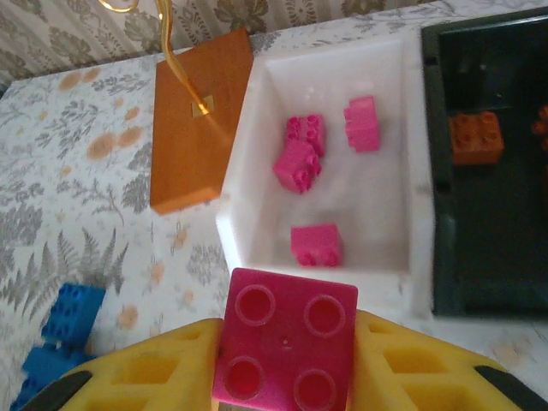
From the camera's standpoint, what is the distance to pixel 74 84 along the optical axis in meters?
0.493

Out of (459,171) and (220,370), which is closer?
(220,370)

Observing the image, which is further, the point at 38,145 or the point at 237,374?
the point at 38,145

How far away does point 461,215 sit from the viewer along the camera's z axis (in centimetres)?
23.1

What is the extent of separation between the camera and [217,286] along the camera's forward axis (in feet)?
0.887

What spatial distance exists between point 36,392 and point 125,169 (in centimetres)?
21.7

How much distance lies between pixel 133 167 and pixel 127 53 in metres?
0.227

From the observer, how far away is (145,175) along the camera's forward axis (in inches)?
13.97

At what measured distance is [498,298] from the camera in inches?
6.78

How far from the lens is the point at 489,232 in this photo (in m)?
0.221

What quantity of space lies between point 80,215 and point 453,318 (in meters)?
0.360

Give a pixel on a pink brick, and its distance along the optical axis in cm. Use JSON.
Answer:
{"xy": [285, 330], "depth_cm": 8.1}

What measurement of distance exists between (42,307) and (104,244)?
0.081 meters

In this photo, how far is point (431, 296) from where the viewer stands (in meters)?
0.181

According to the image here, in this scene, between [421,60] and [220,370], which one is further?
[421,60]

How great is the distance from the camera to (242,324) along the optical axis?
3.23 inches

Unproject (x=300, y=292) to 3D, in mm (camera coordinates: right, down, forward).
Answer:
(6, 22, 83)

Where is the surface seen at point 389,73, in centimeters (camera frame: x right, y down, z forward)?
(8.3, -9.7, 24.5)
